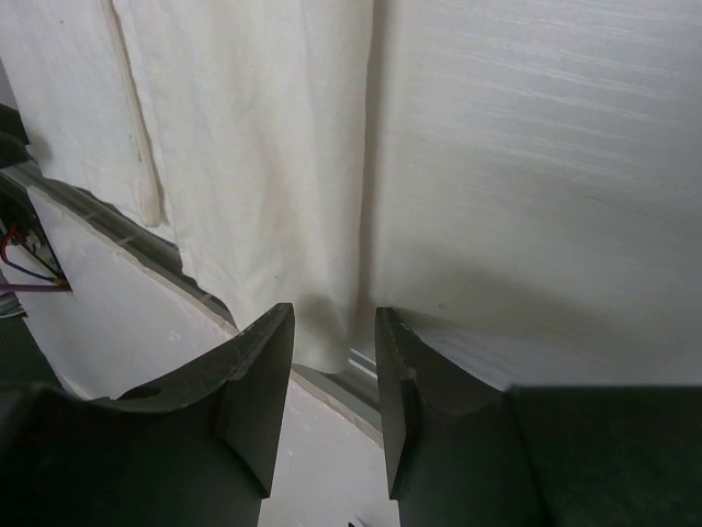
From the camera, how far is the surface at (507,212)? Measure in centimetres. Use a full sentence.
From where the picture was taken, the surface at (507,212) is about 10 centimetres away.
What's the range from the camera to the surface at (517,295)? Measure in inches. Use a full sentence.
The estimated depth of the surface at (517,295) from the camera is 4 inches.
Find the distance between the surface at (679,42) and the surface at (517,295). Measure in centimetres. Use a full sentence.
The vector from the surface at (679,42) to the surface at (517,295) has a length of 6 centimetres.
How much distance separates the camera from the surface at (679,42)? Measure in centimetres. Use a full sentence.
Looking through the camera, the surface at (679,42) is about 7 centimetres away.
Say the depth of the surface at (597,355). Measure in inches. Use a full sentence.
The camera is separated from the surface at (597,355) by 4 inches.
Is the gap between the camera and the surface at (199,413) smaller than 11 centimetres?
Yes.
